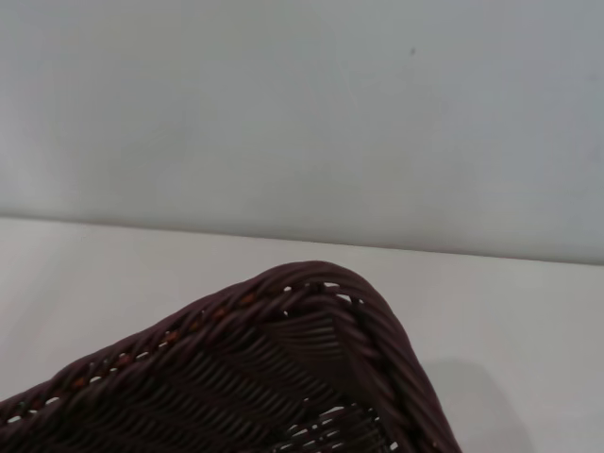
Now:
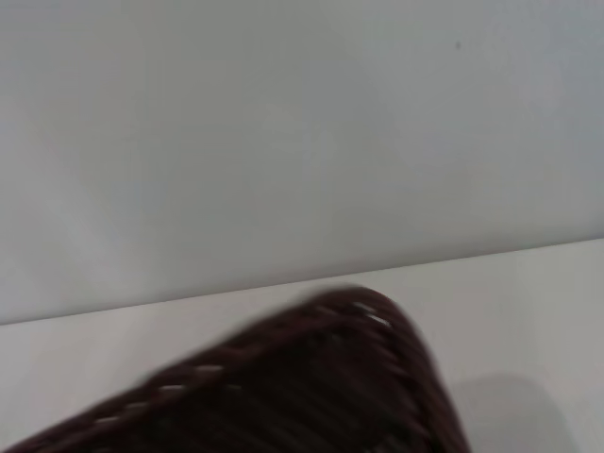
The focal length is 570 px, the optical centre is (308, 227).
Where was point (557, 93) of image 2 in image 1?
[496, 121]
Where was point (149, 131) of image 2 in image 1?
[82, 69]
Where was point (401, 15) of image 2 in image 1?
[361, 13]
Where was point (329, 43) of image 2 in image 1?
[284, 24]
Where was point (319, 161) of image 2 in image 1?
[257, 135]
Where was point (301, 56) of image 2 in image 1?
[253, 30]
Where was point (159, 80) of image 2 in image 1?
[100, 21]
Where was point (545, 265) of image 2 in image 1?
[452, 275]
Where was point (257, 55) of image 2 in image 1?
[207, 18]
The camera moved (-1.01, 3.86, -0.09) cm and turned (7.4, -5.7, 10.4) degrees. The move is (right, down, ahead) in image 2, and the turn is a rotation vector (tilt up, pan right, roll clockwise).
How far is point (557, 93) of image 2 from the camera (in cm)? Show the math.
In image 1: (496, 121)
Lens distortion: small
Without the rotation = (496, 121) rotated by (-7.4, 5.7, -10.4) degrees = (540, 155)
Disparity in y = 155 - 93 = 62 px
Pixels from centre = 155 - 227 = -72 px
Depth = (focal length × move down - pixels from centre × move ahead) / disparity = (570 × 3.86 - (-72) × (-0.09)) / 62 = (2200.2 - 6.48) / 62 = 2193.72 / 62 = 35.4 cm
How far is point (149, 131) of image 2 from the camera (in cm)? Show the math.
In image 1: (82, 69)
Lens distortion: small
Without the rotation = (82, 69) rotated by (-7.4, 5.7, -10.4) degrees = (133, 185)
Disparity in y = 185 - 131 = 54 px
Pixels from centre = 185 - 227 = -42 px
Depth = (focal length × move down - pixels from centre × move ahead) / disparity = (570 × 3.86 - (-42) × (-0.09)) / 54 = (2200.2 - 3.78) / 54 = 2196.42 / 54 = 40.7 cm
